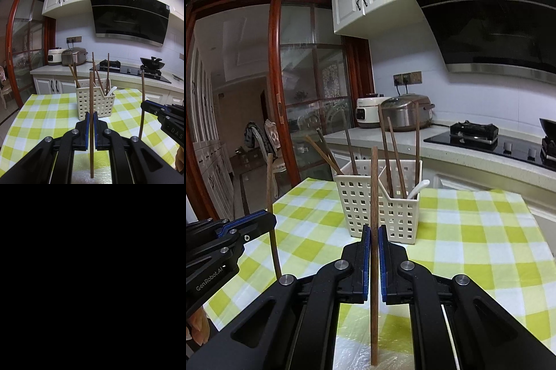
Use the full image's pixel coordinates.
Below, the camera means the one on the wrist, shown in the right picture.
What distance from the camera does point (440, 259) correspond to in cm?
28.6

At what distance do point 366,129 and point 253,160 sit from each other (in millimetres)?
4988

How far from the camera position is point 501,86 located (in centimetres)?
68.8

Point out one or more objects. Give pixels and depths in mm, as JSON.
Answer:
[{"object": "cream perforated utensil basket", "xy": [361, 205], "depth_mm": 319}]

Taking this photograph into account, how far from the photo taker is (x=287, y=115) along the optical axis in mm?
1090

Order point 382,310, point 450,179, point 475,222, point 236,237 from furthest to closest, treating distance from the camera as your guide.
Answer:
1. point 450,179
2. point 475,222
3. point 382,310
4. point 236,237

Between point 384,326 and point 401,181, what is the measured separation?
0.256 m

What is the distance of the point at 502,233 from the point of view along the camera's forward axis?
0.302m

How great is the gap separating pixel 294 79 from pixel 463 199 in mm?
1312

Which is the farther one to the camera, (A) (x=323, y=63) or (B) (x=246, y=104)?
(B) (x=246, y=104)

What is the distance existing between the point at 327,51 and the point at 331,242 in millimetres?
1495

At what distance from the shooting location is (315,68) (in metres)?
1.129

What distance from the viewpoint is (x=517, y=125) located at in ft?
2.339

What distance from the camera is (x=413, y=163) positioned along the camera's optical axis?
0.331m

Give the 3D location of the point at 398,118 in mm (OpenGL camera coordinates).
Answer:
(153, 367, -909)

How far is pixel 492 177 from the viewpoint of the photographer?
1.544ft

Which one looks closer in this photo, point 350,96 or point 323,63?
point 323,63

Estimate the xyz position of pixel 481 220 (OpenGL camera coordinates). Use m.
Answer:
(0.266, -0.084, -0.358)
